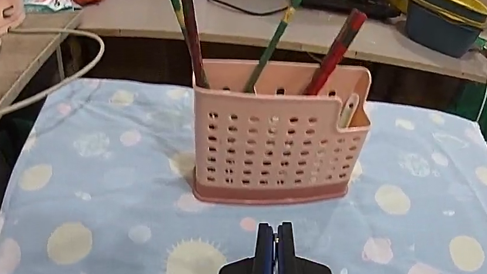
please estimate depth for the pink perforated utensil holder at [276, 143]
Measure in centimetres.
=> 35.7 cm
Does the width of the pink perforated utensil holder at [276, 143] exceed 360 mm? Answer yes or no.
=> no
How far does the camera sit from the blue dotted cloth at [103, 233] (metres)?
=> 0.342 m
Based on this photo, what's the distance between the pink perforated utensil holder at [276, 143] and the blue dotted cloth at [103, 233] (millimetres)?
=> 206 mm
